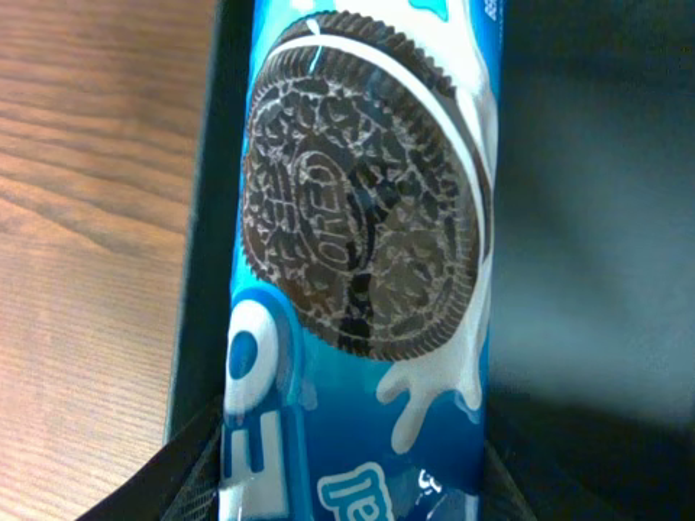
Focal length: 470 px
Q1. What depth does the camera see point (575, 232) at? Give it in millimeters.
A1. 195

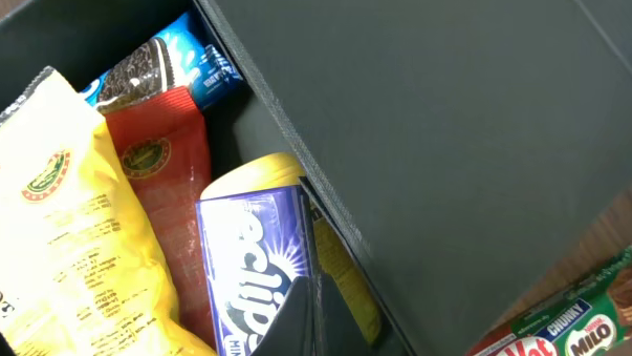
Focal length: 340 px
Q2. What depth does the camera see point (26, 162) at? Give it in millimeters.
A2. 142

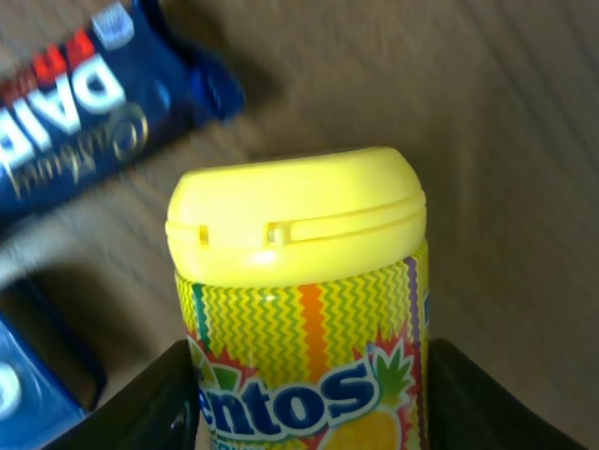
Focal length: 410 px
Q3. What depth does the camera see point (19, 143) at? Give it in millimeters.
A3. 89

